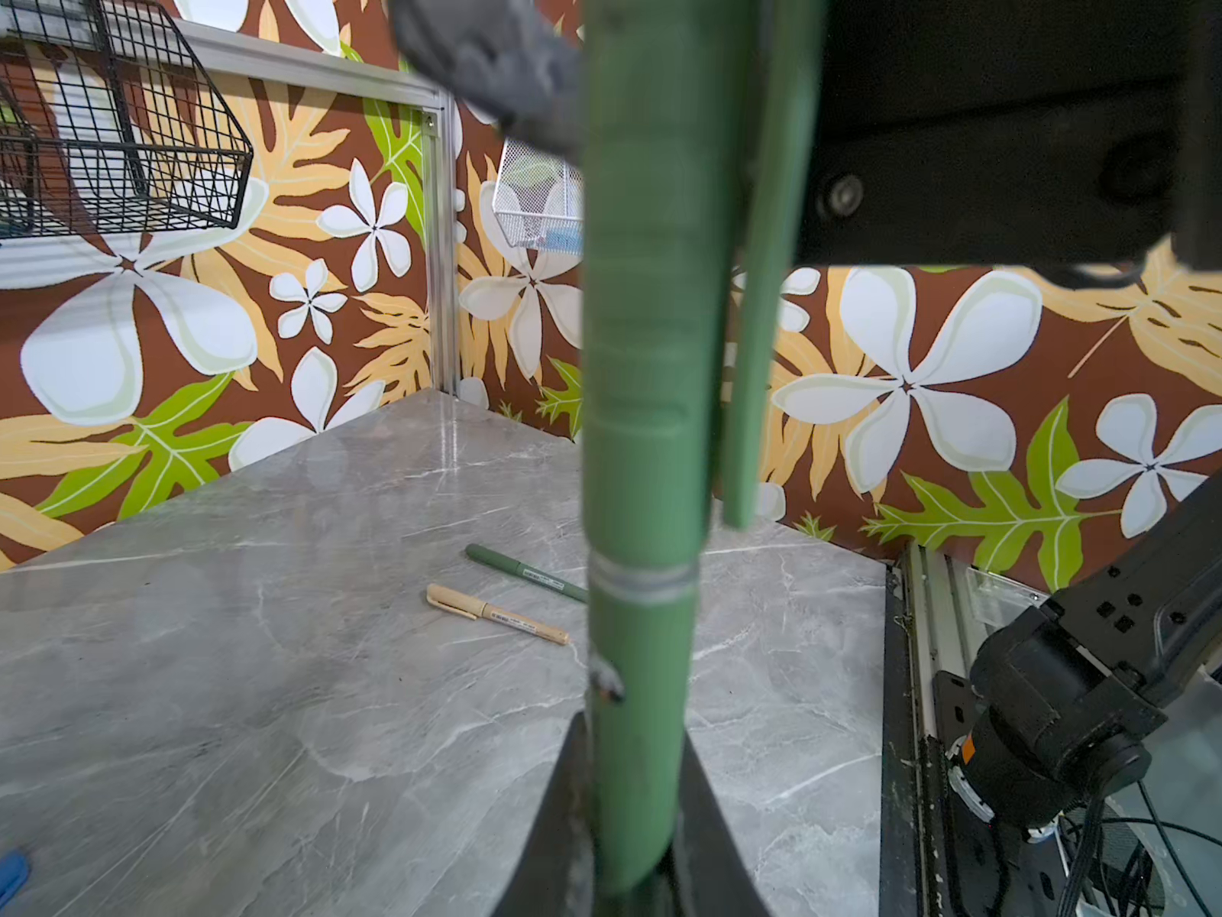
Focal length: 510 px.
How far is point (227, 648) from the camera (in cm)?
40.3
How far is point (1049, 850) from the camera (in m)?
0.352
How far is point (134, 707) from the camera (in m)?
0.357
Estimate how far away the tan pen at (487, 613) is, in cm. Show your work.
Actual size ≈ 13.7 cm
Opposite edges: (427, 592), (568, 642)
Size in pixels = √((568 − 427)² + (642 − 592)²) = 150 px
Distance from the camera = focal length × actual size / size in pixels = 510 × 13.7 / 150 = 46.6 cm
